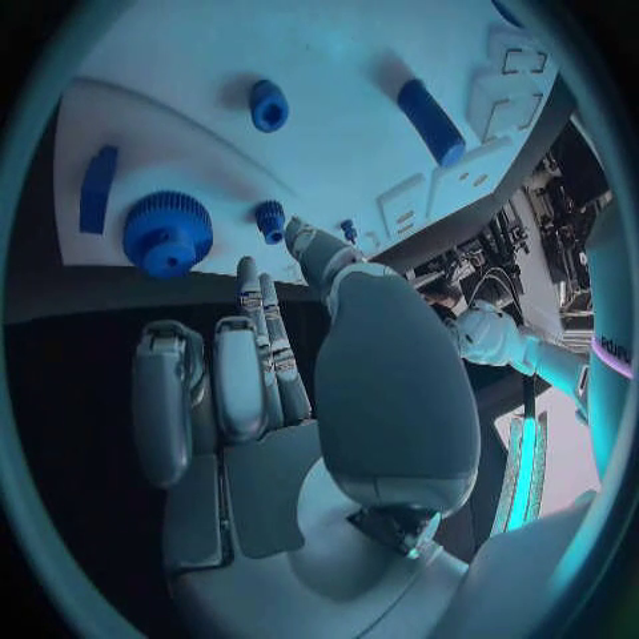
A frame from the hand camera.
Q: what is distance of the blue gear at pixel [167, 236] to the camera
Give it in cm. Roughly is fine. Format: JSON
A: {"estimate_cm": 8}
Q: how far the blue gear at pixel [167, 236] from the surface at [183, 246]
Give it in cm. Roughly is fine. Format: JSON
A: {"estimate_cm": 1}
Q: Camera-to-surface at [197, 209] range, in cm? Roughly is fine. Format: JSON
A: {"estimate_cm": 9}
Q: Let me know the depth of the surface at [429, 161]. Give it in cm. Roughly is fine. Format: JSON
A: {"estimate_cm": 12}
